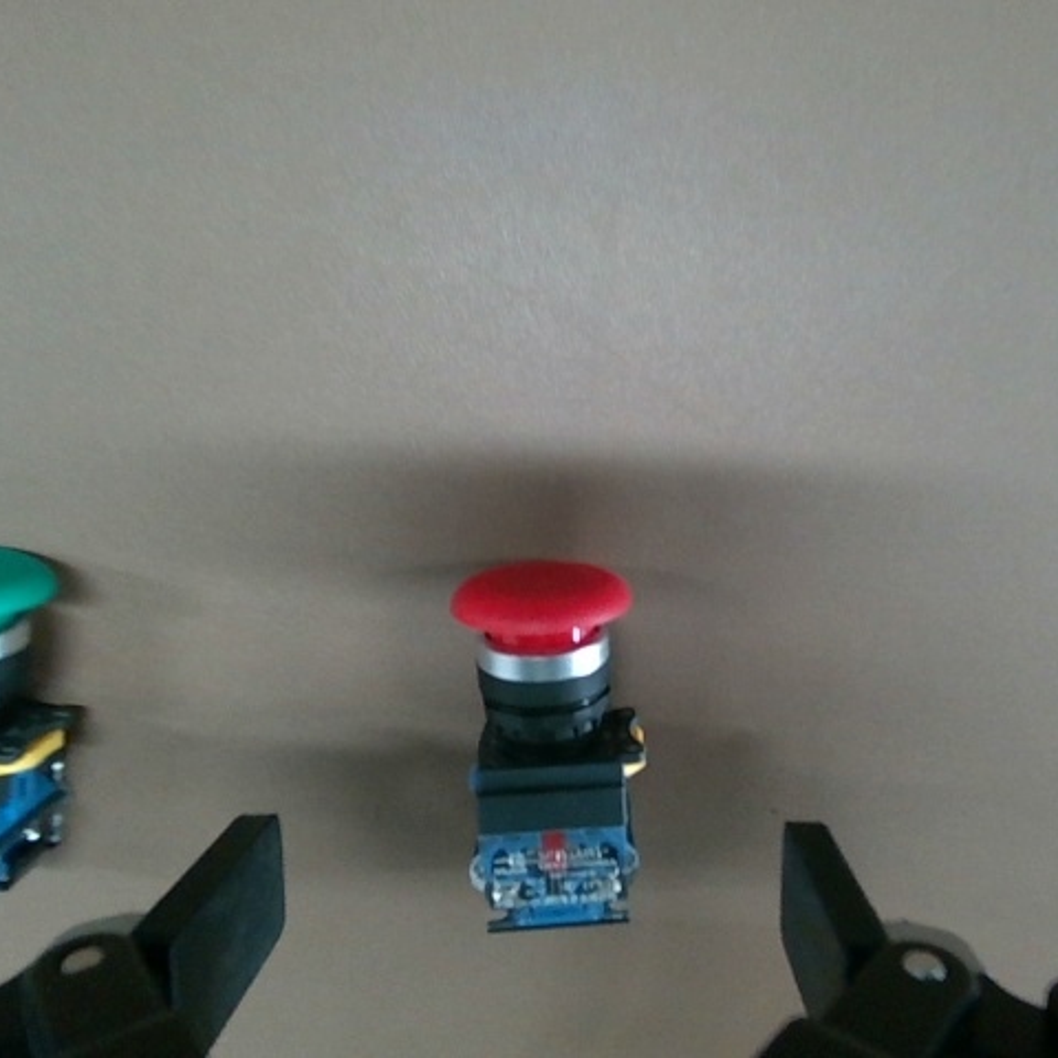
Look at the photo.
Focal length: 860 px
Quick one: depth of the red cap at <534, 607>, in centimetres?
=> 17.8
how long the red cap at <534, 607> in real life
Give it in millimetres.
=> 37
